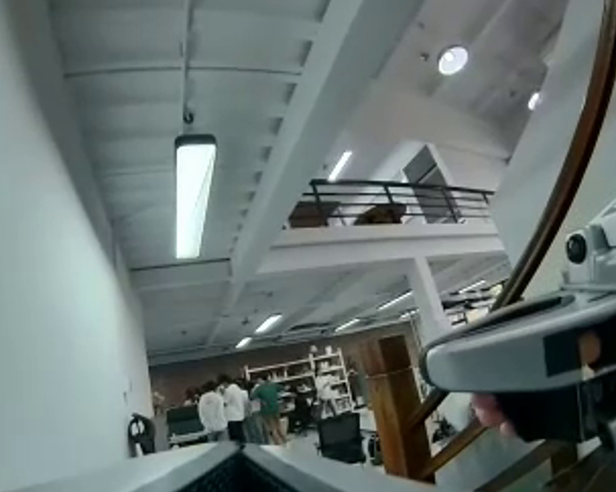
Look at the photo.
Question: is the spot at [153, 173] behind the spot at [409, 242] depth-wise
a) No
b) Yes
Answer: a

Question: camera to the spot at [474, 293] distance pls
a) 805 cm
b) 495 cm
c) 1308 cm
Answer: b

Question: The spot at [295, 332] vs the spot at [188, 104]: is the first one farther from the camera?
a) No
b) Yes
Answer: b

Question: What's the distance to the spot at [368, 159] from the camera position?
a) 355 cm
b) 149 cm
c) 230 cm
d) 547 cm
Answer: d

